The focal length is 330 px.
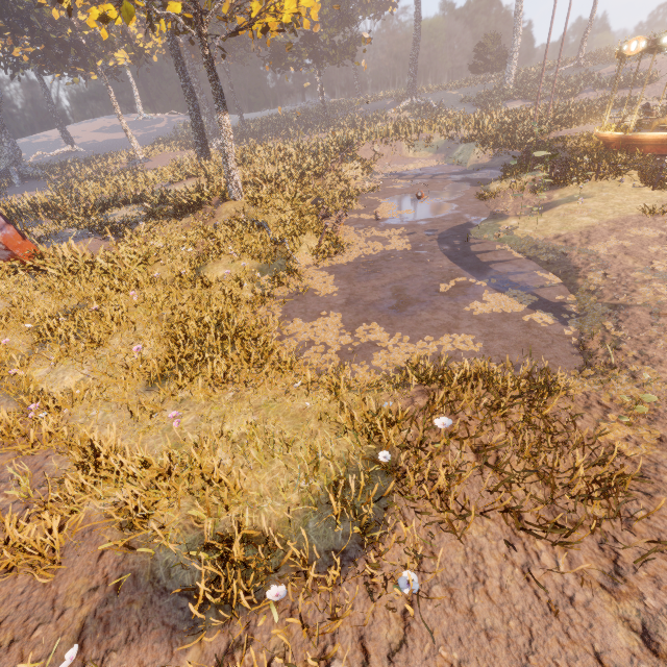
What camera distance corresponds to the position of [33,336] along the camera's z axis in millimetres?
9305

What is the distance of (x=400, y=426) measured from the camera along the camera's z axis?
15.0 feet

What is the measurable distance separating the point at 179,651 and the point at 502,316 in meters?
8.01

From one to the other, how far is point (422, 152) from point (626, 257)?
24078 millimetres

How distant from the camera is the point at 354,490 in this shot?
153 inches

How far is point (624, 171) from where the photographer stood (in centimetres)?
1354

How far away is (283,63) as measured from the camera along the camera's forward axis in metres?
43.6

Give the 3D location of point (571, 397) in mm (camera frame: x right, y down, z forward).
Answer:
(4019, 1082, 5629)

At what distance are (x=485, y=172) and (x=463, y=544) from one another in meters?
23.6

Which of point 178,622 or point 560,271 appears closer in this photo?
point 178,622

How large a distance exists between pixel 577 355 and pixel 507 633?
523 cm

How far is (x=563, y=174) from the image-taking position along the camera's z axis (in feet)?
51.5

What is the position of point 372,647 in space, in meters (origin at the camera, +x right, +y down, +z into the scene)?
(0.35, 2.81, 2.98)

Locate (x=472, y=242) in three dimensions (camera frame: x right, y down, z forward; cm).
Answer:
(499, -327, 1197)

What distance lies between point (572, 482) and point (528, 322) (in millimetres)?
4269

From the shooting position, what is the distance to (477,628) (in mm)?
3053

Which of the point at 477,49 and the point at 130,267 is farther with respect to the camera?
the point at 477,49

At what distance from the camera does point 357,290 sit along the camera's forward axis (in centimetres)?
991

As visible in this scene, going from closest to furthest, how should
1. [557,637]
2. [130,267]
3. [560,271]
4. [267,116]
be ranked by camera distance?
[557,637]
[560,271]
[130,267]
[267,116]

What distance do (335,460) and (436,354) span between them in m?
3.76

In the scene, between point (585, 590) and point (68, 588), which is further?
point (68, 588)

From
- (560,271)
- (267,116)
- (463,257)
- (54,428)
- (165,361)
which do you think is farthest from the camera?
(267,116)

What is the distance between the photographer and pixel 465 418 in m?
4.91
